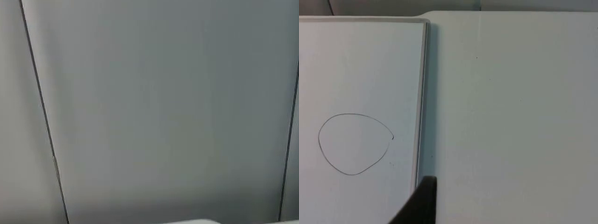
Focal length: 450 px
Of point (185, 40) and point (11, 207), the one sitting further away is point (11, 207).
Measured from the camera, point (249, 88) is 70.5 centimetres away.
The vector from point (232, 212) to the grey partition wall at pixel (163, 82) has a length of 30.4 centimetres.
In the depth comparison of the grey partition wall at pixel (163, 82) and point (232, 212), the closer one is the grey partition wall at pixel (163, 82).
